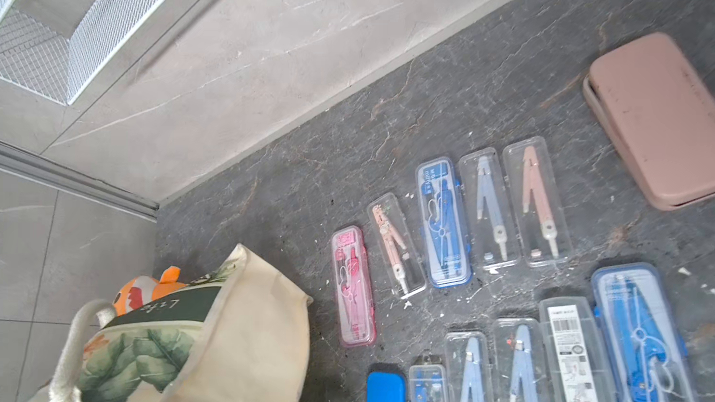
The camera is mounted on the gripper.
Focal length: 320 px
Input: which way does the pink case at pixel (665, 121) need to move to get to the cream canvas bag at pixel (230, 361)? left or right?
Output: left
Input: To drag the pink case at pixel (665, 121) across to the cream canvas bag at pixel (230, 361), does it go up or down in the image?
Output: down
